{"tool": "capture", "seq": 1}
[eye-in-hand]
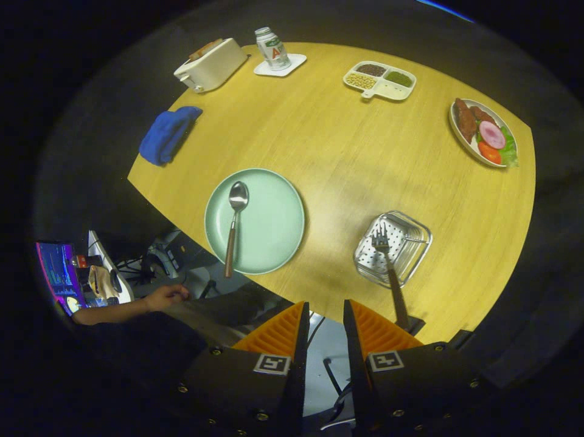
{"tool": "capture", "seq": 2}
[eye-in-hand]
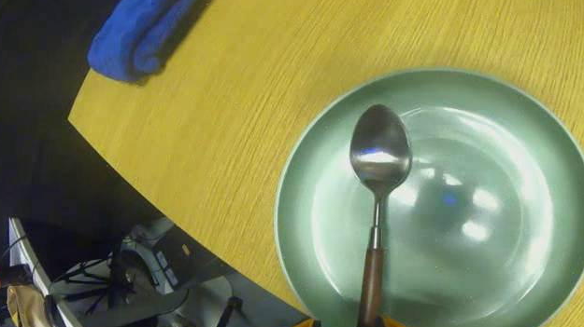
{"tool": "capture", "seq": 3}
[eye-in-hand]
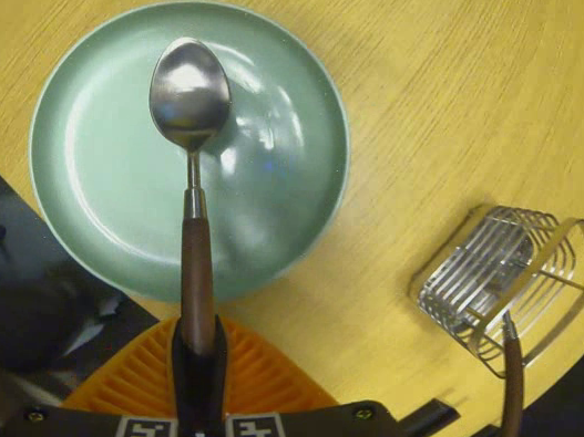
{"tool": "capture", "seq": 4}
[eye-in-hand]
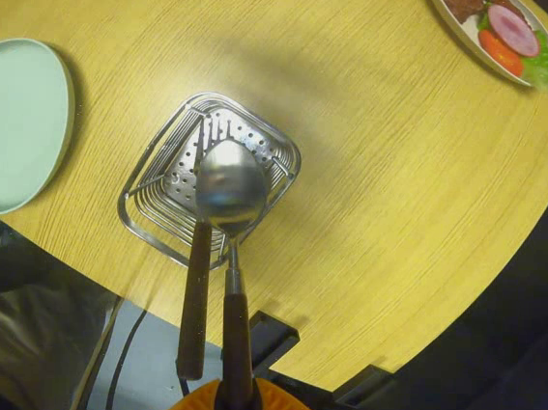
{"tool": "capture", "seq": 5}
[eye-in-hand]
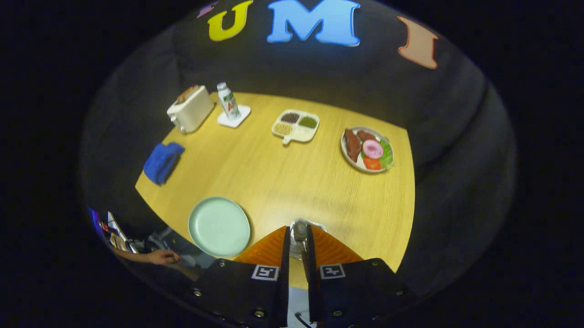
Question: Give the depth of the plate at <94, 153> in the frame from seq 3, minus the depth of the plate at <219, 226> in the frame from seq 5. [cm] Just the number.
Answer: -13.3

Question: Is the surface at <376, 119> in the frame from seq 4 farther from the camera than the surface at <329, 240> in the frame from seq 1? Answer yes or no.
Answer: no

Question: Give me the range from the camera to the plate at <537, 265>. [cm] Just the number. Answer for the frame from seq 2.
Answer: 13.5

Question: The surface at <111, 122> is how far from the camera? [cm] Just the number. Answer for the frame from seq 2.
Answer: 35.4

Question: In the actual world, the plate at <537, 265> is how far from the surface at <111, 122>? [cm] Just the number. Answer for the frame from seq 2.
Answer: 46.9

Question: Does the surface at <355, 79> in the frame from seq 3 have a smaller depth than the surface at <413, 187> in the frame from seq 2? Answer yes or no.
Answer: no

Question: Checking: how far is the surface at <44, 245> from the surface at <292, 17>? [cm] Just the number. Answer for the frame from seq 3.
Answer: 107.3

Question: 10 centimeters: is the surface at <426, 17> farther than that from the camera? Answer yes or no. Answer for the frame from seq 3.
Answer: yes

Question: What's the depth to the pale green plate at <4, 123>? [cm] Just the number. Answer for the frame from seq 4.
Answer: 22.3

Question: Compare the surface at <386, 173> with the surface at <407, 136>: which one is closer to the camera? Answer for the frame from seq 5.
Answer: surface at <386, 173>

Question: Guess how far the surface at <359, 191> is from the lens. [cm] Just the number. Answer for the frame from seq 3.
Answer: 24.6

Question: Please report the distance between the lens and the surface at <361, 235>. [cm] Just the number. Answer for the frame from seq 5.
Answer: 34.4

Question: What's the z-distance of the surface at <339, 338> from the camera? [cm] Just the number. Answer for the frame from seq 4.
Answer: 32.4

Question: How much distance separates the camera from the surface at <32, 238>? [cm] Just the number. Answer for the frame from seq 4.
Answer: 26.3

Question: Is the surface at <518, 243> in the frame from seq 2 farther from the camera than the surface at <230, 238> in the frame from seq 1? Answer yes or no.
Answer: no

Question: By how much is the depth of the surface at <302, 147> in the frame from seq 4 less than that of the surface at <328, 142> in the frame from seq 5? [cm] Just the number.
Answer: 25.1

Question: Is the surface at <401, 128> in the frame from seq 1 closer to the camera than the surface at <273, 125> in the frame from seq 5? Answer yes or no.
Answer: yes

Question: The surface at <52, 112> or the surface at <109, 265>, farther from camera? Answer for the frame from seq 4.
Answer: surface at <109, 265>

